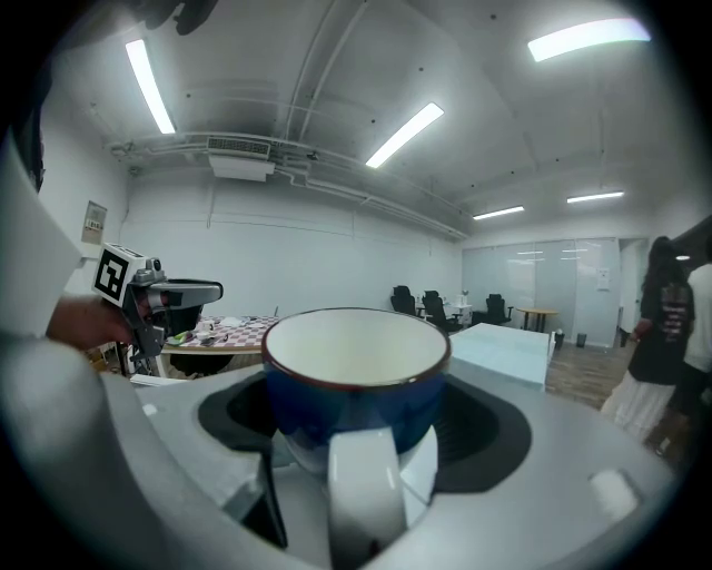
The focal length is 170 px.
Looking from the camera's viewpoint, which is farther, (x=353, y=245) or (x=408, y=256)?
(x=408, y=256)

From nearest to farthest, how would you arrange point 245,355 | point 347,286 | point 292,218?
point 245,355, point 292,218, point 347,286

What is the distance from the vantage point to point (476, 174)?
3047 mm

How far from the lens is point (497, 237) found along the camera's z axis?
400.4 centimetres

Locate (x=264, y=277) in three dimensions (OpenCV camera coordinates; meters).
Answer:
(-1.617, -0.090, 2.738)

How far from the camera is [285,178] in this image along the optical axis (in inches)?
110.09

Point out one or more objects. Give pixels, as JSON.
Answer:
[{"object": "cup", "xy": [357, 383]}]

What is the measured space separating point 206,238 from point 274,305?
1681 mm

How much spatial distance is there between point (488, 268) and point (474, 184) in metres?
2.479

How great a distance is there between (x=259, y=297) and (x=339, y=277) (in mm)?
1563

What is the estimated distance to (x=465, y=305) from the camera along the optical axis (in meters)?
3.328

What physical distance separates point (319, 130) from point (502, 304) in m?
5.767

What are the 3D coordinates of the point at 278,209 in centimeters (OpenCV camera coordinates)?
(-142.3, -134.1, 278.4)

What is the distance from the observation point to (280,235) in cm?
283.1

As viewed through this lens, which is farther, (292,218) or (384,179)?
(384,179)

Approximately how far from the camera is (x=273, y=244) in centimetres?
277.8

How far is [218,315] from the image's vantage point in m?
2.394

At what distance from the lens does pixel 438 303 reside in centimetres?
342.7
